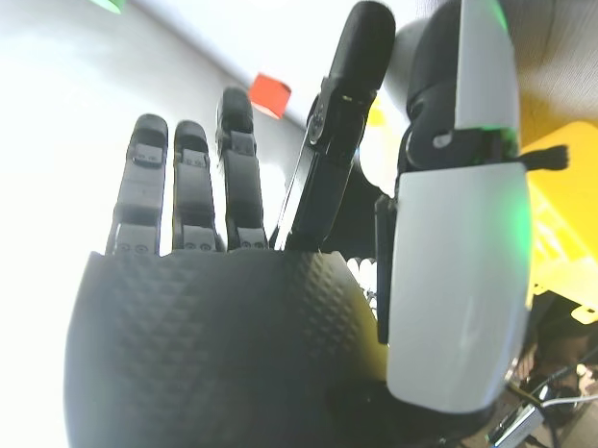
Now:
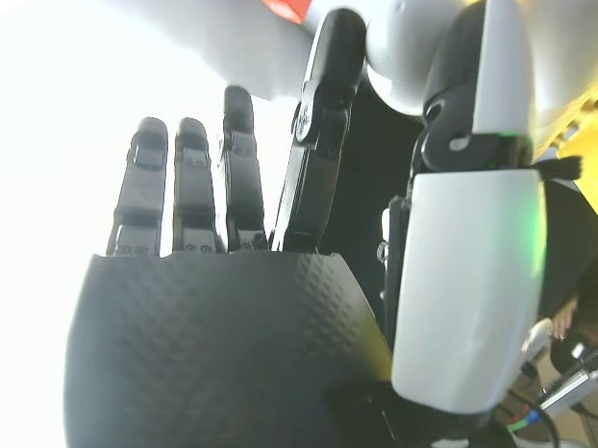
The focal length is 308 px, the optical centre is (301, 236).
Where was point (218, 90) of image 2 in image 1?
hidden
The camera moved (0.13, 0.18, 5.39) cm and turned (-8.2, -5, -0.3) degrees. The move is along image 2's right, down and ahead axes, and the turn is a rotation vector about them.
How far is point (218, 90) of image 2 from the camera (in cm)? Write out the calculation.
Match in image 1: hidden, so can't triangulate
Depth by eye ≈ 35.8 cm
